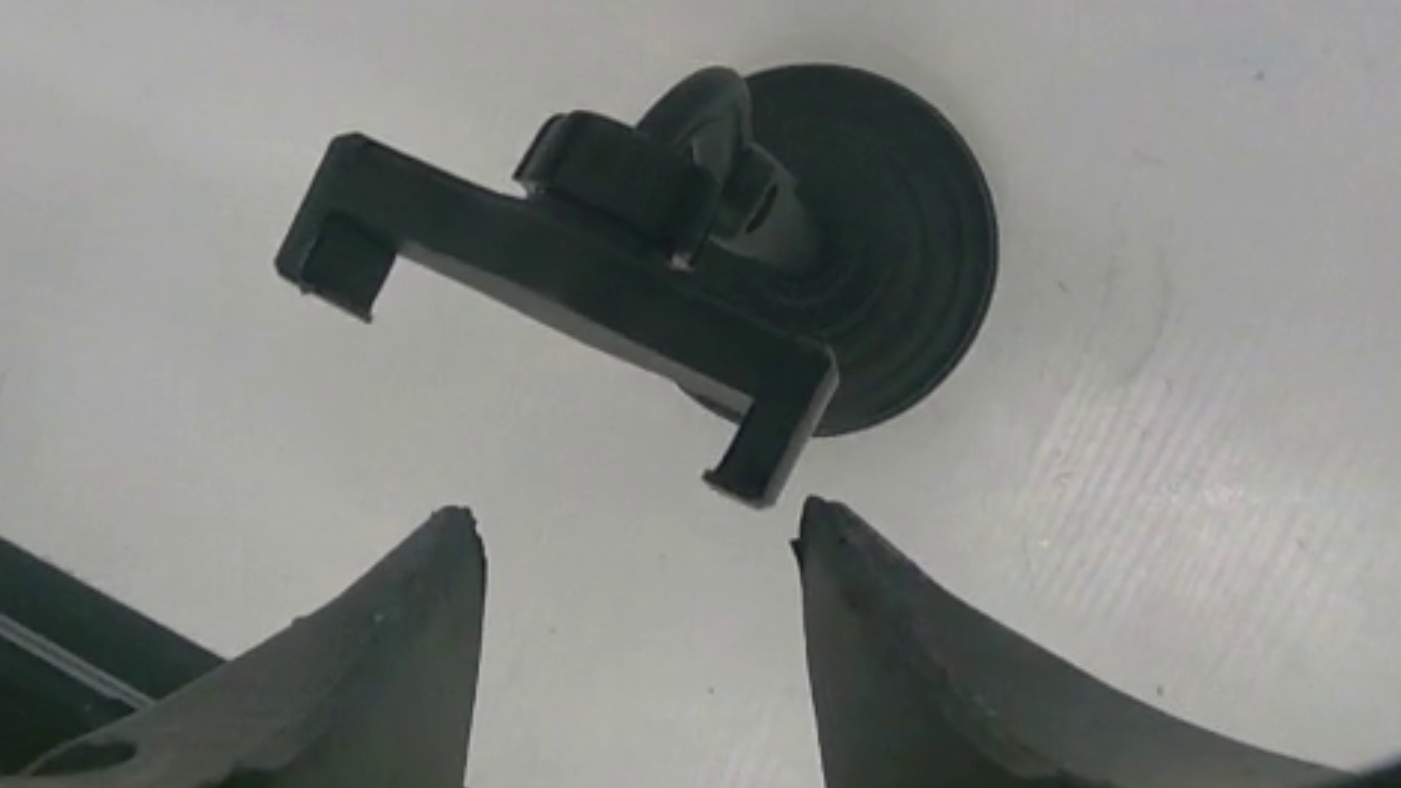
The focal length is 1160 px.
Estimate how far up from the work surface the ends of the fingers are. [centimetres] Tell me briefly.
To bring its tips level with the work surface, the hand must descend 21.5 cm.
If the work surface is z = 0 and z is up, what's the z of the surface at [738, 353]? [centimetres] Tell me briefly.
The surface at [738, 353] is 20.3 cm above the work surface.
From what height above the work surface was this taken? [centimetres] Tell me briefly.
The lens's height over the work surface is 35.9 cm.
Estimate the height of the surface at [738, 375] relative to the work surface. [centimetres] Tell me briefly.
The surface at [738, 375] is 20.3 cm above the work surface.
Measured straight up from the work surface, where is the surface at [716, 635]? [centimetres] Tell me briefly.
The surface at [716, 635] is 0.0 cm above the work surface.
